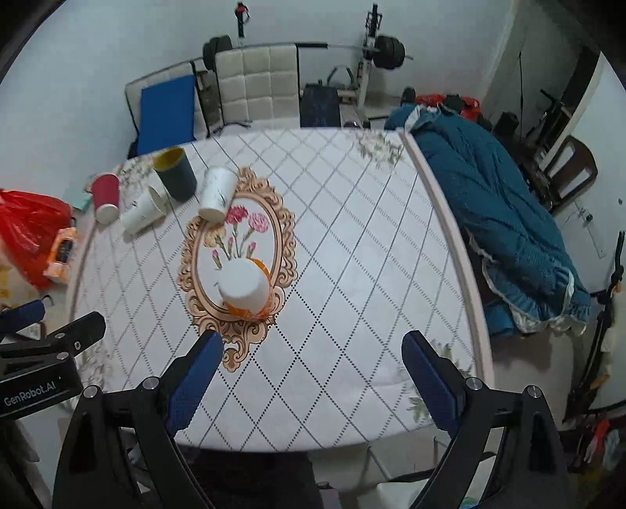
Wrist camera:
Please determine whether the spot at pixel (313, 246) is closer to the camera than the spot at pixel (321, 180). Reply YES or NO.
YES

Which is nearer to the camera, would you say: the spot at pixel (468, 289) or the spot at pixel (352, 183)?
the spot at pixel (468, 289)

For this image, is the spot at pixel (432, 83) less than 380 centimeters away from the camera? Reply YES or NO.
YES

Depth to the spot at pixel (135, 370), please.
approx. 26.2 centimeters

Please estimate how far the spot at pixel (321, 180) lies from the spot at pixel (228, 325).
approx. 28.9 centimeters

